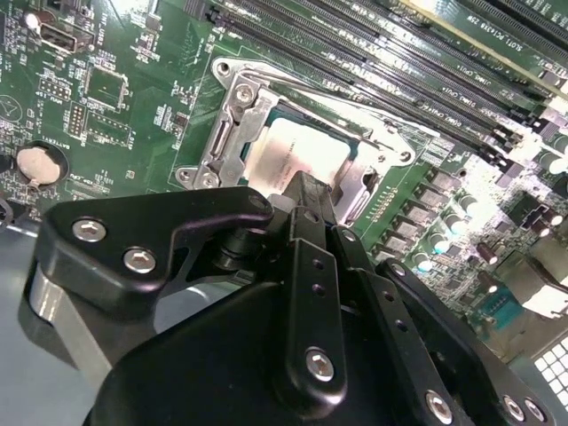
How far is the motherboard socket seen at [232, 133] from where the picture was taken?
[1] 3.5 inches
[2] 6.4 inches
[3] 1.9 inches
[2]

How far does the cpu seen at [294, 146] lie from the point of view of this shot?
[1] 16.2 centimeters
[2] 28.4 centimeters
[1]

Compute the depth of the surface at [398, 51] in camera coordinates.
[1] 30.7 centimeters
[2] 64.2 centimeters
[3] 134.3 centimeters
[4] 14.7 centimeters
[4]

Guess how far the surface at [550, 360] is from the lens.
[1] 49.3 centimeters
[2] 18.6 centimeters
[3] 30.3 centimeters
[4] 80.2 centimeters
[2]

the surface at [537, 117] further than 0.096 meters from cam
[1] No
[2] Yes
[2]

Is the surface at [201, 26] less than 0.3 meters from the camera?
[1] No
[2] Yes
[2]

